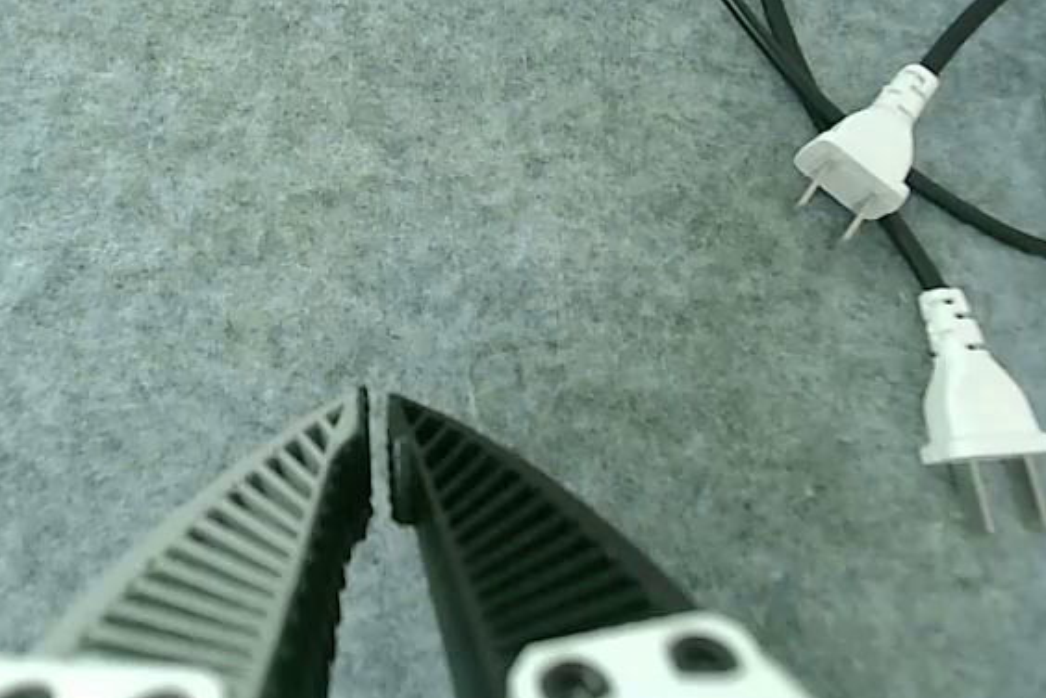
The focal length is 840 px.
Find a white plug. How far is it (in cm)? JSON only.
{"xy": [861, 158], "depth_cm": 19.1}
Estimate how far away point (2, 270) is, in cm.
19.4
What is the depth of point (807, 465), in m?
0.184
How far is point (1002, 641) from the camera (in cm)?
17.2
